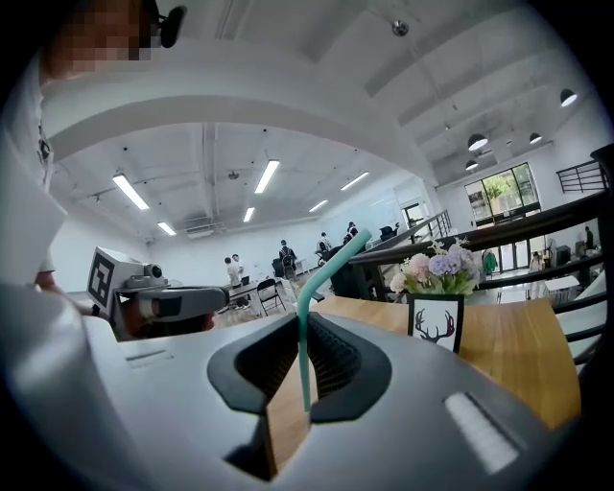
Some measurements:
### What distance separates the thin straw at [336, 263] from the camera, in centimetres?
9.3 cm

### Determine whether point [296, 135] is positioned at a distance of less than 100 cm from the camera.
no

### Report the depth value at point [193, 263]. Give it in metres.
4.557 m

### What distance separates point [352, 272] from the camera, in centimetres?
110.5 cm

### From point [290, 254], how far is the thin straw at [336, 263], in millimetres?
4969 mm

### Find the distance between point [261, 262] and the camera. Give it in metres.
5.658 m

